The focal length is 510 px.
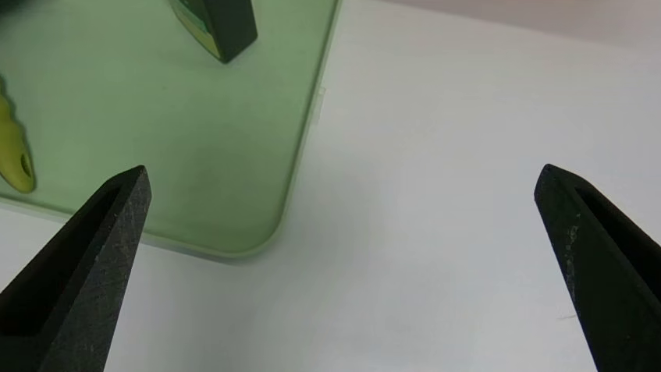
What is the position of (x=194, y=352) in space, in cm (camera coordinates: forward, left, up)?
(31.7, 8.8, -10.7)

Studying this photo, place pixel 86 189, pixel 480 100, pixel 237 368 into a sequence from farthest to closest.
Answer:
pixel 480 100, pixel 86 189, pixel 237 368

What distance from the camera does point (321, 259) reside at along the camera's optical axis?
13.28 inches

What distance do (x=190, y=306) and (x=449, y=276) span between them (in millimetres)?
172

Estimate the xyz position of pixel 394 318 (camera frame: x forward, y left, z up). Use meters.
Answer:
(0.327, -0.041, -0.086)

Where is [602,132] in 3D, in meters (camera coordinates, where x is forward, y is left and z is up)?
(0.370, -0.191, 0.038)

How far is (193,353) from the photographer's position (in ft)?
1.039

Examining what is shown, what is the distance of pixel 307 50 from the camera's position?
38.2 centimetres

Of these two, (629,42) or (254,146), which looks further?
(629,42)

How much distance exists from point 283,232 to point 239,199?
3.8 cm

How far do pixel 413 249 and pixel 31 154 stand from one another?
0.278 metres

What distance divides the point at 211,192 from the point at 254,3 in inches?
6.07

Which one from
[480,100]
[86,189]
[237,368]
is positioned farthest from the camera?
[480,100]

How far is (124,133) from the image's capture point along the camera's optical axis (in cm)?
35.8

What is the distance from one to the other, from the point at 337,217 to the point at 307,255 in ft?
0.110

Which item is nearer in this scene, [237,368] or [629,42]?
[237,368]

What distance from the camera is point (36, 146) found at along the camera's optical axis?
354mm

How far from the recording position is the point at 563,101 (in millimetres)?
376

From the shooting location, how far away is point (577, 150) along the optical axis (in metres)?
0.365

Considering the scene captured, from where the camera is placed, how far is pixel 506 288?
1.099 ft

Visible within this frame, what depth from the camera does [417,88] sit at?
37.6 cm

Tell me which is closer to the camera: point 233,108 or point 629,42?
point 233,108

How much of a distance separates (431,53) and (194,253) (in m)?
0.226
